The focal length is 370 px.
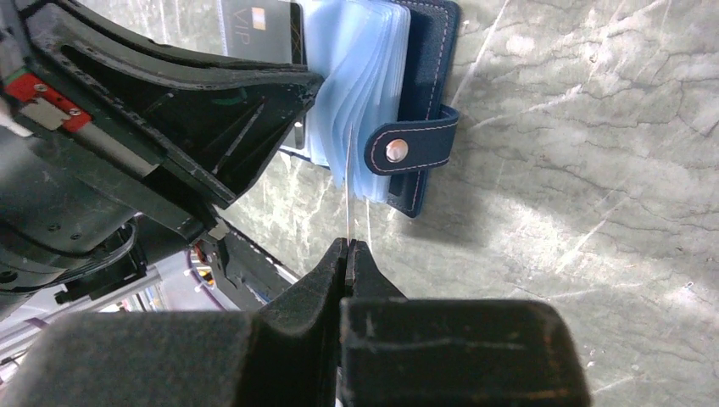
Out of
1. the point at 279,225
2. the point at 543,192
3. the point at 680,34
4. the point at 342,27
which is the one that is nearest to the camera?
the point at 680,34

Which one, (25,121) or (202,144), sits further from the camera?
(202,144)

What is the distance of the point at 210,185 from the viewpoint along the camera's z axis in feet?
0.554

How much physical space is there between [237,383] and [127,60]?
13.4 cm

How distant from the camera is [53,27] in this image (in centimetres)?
10.9

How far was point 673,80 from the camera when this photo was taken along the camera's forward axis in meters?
0.109

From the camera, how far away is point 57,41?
10.8 centimetres

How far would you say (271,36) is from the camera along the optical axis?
211 millimetres

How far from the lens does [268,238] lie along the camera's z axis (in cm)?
34.3

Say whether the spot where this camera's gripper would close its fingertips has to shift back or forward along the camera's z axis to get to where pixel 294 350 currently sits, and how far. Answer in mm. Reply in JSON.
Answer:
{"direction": "back", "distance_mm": 103}

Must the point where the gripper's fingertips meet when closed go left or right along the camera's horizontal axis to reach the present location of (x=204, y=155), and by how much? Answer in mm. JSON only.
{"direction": "left", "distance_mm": 69}

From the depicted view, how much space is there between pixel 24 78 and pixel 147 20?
0.309 meters

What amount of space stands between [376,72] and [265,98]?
5.5 centimetres

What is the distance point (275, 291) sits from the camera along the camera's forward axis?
376 mm

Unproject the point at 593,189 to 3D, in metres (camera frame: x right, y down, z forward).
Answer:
(0.084, -0.005, 0.135)

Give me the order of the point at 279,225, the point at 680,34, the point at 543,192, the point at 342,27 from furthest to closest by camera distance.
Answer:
the point at 279,225, the point at 342,27, the point at 543,192, the point at 680,34

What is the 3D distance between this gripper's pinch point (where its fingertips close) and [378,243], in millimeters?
85

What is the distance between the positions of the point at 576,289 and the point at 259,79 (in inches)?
6.52

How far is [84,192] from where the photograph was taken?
5.36 inches

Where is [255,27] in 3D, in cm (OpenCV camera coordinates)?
(-6.7, -10.5, 22.1)

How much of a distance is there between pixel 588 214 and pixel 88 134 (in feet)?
0.586

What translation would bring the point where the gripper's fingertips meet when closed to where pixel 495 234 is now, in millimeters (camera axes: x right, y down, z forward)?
(66, -3, 22)

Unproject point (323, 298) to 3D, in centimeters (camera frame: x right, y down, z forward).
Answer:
(-1.0, 2.2, 8.4)

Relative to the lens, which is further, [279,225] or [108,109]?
[279,225]

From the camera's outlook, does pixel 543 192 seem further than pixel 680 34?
Yes

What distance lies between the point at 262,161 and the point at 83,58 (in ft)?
0.287

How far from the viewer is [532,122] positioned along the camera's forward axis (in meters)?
0.142
